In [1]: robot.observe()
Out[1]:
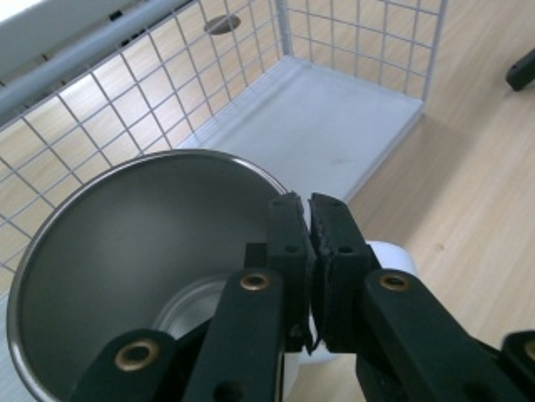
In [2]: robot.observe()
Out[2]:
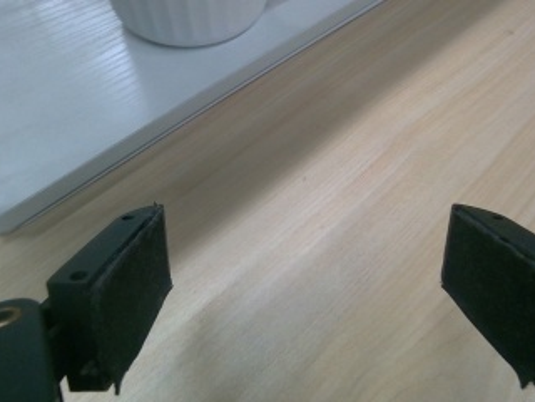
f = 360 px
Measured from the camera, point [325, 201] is 0.158 meters away.
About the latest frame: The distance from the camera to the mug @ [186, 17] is 0.163 meters.
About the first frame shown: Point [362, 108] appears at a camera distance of 0.315 meters.
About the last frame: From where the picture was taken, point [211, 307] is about 0.134 meters away.
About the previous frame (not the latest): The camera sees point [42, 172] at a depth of 0.355 meters.
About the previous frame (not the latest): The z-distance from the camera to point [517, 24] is 0.375 meters.
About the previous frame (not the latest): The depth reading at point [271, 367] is 0.052 meters.
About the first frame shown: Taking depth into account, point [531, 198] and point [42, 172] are 0.421 meters apart.
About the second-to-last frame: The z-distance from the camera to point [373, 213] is 0.269 meters.
